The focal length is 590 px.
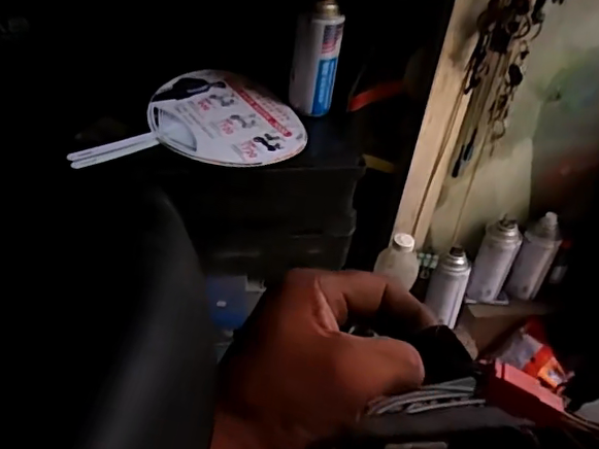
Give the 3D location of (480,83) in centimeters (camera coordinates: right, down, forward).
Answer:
(24.5, -19.2, 83.2)

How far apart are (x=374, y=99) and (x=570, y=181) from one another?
393 mm

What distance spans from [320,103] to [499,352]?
599 mm

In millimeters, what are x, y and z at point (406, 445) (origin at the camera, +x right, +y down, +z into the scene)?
(63, 131, 355)

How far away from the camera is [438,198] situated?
3.153ft

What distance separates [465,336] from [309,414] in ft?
2.910

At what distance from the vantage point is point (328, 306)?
0.975 ft

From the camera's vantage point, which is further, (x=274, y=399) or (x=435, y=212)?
(x=435, y=212)

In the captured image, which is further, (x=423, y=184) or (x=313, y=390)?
(x=423, y=184)

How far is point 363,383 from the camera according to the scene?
0.261 metres

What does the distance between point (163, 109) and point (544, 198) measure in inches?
25.76

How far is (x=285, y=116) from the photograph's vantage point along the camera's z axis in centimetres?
84.6

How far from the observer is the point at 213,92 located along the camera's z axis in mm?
868

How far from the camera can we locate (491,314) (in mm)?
1084

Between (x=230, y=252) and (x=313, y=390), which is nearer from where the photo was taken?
(x=313, y=390)

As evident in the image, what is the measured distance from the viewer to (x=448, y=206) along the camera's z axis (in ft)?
3.216

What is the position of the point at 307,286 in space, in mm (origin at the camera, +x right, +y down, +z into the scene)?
(4, 32, 301)

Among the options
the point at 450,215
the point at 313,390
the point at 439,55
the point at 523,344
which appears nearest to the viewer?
the point at 313,390

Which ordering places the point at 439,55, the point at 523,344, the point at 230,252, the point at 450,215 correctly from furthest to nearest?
the point at 523,344, the point at 450,215, the point at 230,252, the point at 439,55

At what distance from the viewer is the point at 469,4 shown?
767mm

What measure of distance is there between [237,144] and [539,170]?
1.732 ft

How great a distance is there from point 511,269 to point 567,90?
1.009ft

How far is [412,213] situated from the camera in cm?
95.1
